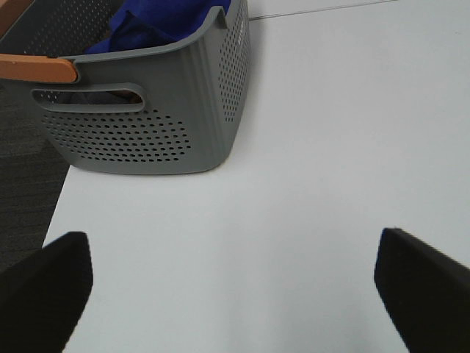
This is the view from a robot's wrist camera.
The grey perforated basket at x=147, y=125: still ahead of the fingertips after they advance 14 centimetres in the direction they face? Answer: yes
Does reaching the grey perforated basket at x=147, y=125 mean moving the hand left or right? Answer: left
